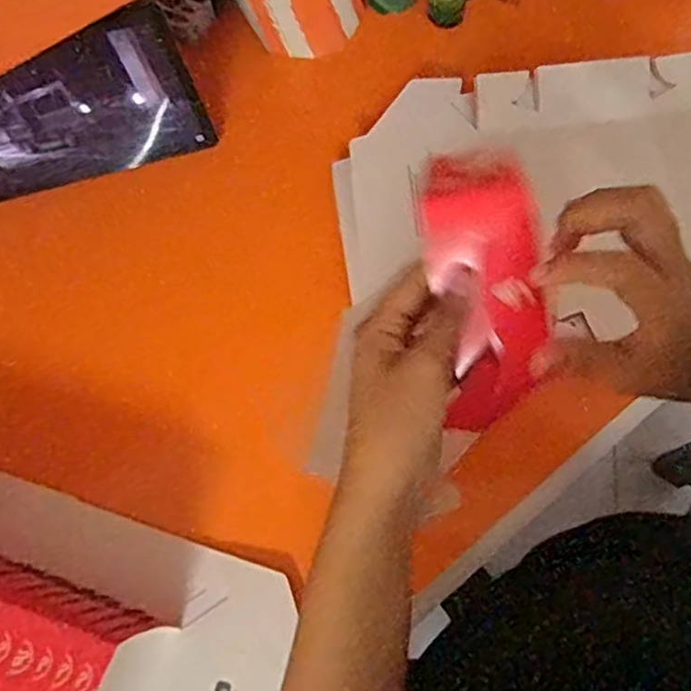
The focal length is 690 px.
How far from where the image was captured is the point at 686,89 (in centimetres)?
59.8

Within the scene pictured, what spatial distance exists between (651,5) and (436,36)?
244 millimetres

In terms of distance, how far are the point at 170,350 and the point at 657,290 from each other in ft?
1.844

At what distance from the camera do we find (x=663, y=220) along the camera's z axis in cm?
30.7

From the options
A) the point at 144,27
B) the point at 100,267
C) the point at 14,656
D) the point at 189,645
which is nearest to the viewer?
the point at 14,656

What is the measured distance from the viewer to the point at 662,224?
307 mm

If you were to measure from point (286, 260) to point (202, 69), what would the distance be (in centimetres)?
21.8

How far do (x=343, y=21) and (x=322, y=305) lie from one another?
30.5 centimetres

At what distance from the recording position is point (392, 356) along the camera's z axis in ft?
1.177

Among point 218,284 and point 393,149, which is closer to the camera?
point 393,149

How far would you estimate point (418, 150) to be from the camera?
62.4 centimetres

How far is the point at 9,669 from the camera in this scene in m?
0.435

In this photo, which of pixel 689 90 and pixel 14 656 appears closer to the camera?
pixel 14 656

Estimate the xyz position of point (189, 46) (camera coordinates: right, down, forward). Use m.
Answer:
(-0.158, -0.307, 0.699)

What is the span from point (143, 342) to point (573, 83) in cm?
50.4

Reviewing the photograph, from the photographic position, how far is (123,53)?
574 millimetres

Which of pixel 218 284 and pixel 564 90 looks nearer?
pixel 564 90

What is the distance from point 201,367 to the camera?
0.778 metres

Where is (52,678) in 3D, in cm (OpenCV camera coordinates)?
(-16.1, 18.3, 43.2)

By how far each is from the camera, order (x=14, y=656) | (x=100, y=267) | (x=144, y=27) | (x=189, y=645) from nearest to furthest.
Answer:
(x=14, y=656), (x=189, y=645), (x=144, y=27), (x=100, y=267)

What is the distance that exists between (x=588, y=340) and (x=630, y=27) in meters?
0.536

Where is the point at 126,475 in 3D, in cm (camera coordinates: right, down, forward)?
(-21.6, 12.5, 74.2)

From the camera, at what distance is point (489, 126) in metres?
0.632
